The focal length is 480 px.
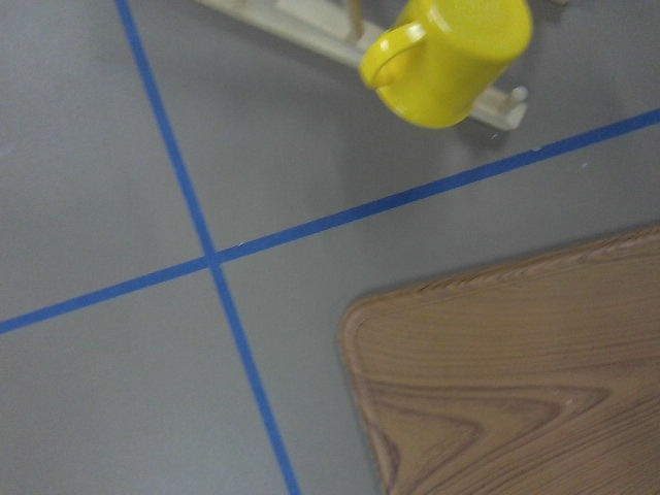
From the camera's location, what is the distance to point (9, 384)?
41.4cm

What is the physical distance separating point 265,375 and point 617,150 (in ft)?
1.042

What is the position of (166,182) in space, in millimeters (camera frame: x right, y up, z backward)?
(-132, 54, -386)

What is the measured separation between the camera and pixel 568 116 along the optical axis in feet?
1.153

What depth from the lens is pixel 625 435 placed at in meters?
0.348

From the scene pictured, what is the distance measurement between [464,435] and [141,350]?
0.267 m

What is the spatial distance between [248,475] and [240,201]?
0.226 m

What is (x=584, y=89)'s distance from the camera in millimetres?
349

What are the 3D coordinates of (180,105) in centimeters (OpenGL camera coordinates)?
(-11.8, 11.4, -38.0)

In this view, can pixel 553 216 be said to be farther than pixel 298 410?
No

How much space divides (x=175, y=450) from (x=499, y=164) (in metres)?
0.348

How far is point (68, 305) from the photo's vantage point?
40.4 centimetres

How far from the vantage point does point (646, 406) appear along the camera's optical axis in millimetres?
345

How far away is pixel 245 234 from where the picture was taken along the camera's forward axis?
382 millimetres

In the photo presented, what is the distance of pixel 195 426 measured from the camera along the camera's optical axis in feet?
1.305

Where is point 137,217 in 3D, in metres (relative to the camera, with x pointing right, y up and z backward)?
(-0.157, 0.027, -0.391)

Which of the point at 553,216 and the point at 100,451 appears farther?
the point at 100,451

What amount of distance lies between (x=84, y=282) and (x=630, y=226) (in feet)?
1.419

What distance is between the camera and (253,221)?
1.250ft

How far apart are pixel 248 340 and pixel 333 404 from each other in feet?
0.281

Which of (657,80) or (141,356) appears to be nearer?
(657,80)
